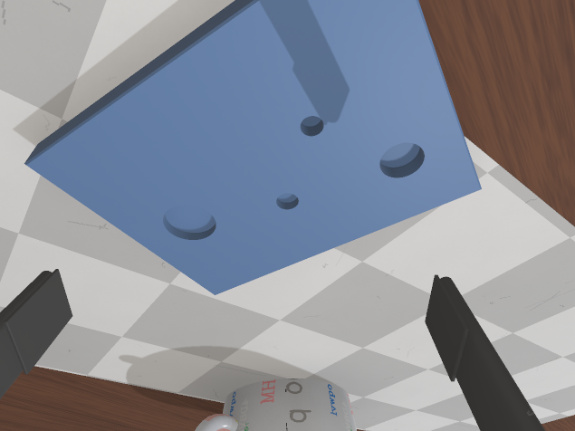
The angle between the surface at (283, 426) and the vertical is 4 degrees.
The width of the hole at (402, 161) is 13 mm.
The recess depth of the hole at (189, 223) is 3 mm.
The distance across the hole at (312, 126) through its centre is 6 mm.
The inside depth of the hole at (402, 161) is 5 mm.
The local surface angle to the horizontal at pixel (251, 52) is 0 degrees.
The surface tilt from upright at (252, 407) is 5 degrees.
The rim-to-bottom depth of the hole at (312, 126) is 5 mm.
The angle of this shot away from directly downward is 46 degrees.
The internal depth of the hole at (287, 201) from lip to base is 3 mm.
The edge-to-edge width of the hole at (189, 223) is 17 mm.
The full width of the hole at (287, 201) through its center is 7 mm.
